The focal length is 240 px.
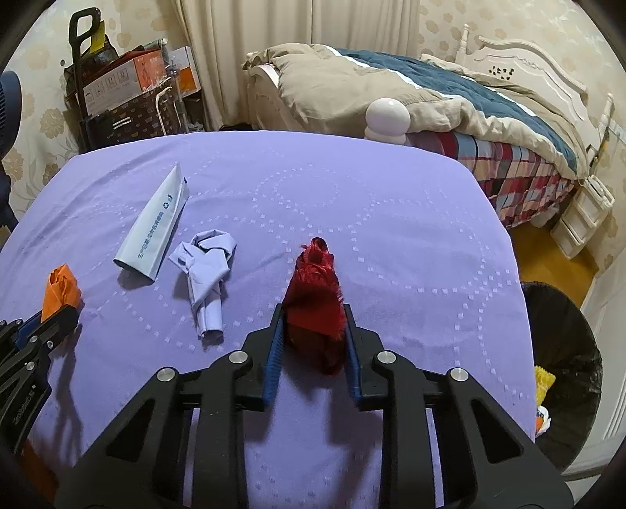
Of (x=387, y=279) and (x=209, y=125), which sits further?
(x=209, y=125)

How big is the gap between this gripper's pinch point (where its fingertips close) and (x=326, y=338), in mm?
36

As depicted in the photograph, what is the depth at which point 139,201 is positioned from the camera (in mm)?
195

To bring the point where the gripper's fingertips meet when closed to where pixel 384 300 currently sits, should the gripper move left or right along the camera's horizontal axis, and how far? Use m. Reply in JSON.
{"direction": "right", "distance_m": 0.039}

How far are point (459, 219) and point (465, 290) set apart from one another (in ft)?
0.232

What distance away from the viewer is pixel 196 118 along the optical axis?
1423mm

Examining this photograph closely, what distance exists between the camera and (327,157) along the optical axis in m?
0.230

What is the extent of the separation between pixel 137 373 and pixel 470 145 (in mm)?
577

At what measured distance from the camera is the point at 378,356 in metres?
0.075

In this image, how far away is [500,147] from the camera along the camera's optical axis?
412 mm

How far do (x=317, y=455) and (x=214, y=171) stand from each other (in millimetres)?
244

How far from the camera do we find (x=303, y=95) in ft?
1.260

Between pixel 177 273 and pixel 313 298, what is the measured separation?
0.334 ft

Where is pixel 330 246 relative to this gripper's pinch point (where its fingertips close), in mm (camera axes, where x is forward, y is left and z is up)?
(28, -10, 40)

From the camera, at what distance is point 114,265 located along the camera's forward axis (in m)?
0.145

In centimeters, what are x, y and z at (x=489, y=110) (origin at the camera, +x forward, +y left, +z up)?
(39.0, -42.4, 34.3)

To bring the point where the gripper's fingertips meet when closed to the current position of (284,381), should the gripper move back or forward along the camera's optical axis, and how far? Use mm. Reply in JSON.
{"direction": "back", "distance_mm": 25}

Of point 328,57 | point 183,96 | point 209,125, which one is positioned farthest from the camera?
point 209,125

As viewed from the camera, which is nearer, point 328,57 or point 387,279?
point 387,279

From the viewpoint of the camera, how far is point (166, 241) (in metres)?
0.153

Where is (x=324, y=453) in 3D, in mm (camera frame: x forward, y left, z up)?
(81, -5, -90)

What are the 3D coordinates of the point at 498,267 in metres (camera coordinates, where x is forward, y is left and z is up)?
(0.144, -0.140, -0.011)

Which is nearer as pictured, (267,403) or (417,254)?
(267,403)

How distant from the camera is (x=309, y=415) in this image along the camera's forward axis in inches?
3.67

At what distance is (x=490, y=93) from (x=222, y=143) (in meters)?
1.356

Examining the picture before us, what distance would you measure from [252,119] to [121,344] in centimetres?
176.1

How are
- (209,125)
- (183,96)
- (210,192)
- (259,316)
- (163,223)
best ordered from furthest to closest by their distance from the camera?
(209,125) > (183,96) > (210,192) > (163,223) > (259,316)
